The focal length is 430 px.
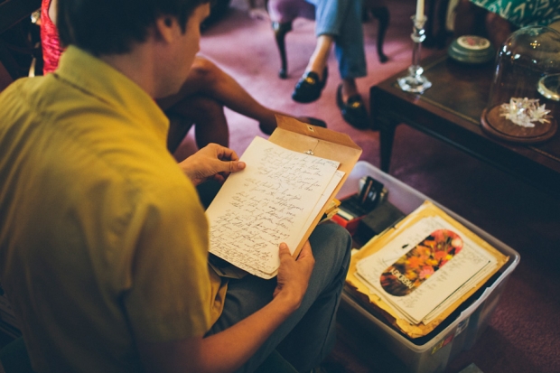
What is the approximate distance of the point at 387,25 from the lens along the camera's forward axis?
2336 millimetres

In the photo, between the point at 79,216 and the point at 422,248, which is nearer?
the point at 79,216

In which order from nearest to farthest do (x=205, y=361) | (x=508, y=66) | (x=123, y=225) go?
(x=123, y=225)
(x=205, y=361)
(x=508, y=66)

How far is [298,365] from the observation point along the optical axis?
0.93 m

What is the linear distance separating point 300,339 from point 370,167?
2.13ft

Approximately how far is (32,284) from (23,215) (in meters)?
0.09

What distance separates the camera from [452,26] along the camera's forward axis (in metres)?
2.30

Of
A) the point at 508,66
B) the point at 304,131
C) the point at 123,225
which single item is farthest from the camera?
the point at 508,66

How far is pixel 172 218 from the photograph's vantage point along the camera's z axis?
1.51 feet

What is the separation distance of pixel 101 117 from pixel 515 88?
1223 mm

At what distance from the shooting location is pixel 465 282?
1.03 meters

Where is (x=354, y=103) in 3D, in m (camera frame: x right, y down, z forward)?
(0.33, -0.37, 1.89)

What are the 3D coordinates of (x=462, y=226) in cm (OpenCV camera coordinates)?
(49, 11, 115)

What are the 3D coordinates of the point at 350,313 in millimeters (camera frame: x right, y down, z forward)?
(179, 325, 1090)

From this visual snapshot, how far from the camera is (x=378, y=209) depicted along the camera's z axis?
4.17 ft

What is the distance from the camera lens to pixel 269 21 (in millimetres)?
2754

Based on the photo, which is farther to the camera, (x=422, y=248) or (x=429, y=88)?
(x=429, y=88)

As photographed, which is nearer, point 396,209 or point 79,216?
point 79,216

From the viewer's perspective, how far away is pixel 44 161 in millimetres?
477

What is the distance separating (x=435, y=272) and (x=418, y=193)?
0.28 m

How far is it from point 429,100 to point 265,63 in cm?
130

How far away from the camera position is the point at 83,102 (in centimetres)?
49

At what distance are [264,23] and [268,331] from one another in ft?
8.09
